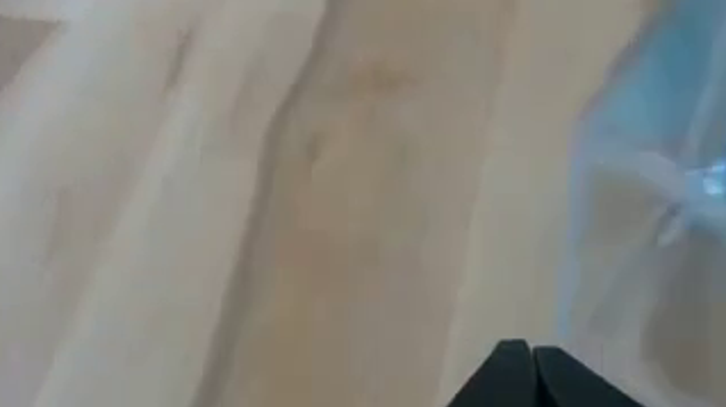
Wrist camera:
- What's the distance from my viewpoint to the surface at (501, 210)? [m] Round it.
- 0.18 m
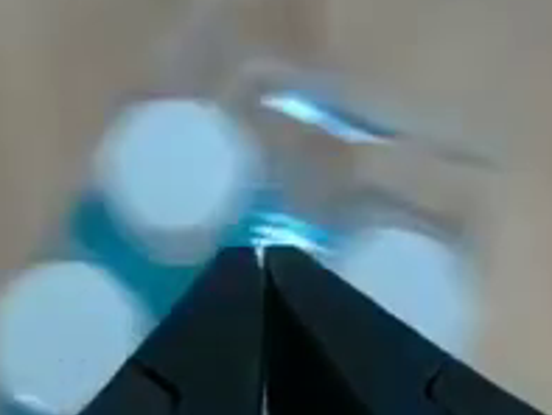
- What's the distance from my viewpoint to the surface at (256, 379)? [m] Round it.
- 0.07 m
